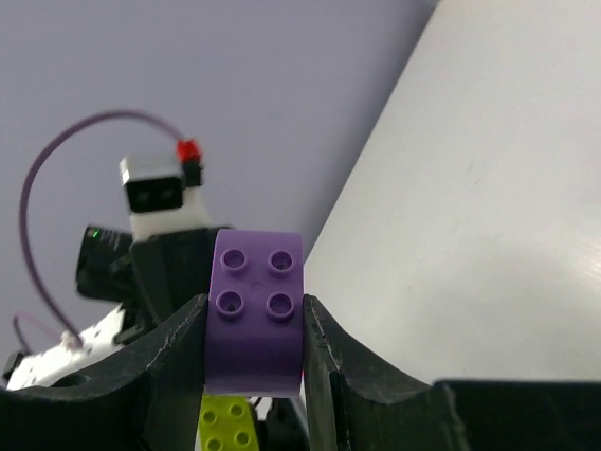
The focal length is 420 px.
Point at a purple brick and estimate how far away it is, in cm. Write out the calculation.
Location: (254, 323)
Endpoints: (252, 395), (257, 232)
Size in the image = sqrt((257 - 252)^2 + (395 - 232)^2) = 163 px
Real size ≈ 5.6 cm
Distance = focal length * real size / size in the image = 420 * 5.6 / 163 = 14.4 cm
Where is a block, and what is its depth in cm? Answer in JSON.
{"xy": [228, 438], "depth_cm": 23.7}
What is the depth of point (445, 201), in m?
0.55
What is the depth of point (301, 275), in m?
0.14
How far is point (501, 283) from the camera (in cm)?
44.1
